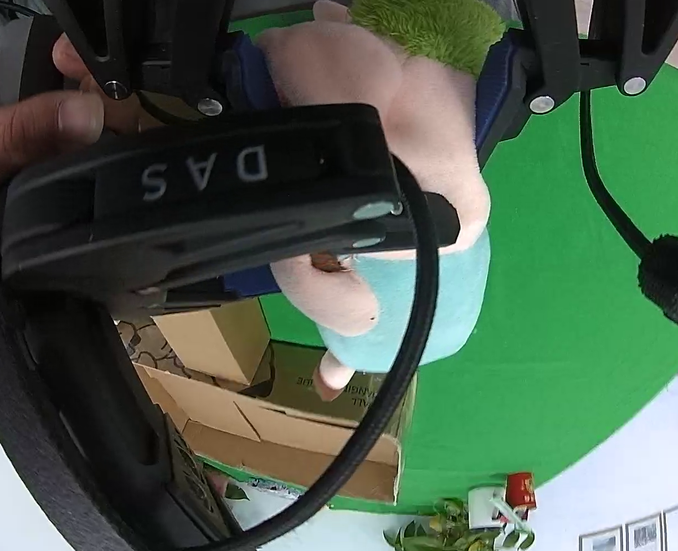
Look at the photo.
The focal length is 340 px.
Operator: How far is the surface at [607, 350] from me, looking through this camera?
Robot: The camera is separated from the surface at [607, 350] by 282 mm.
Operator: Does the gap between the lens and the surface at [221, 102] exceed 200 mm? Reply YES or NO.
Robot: NO
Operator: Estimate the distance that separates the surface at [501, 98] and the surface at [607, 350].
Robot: The Euclidean distance from the surface at [501, 98] to the surface at [607, 350] measures 356 mm.
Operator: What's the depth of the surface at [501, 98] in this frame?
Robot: Relative to the camera, the surface at [501, 98] sits at a depth of 68 mm.
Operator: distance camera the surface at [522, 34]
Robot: The surface at [522, 34] lies at roughly 54 mm from the camera.
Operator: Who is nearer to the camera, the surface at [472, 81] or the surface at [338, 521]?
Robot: The nearer to the camera, of the surface at [472, 81] and the surface at [338, 521], is the surface at [472, 81].
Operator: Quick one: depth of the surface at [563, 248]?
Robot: The estimated depth of the surface at [563, 248] from the camera is 223 mm.
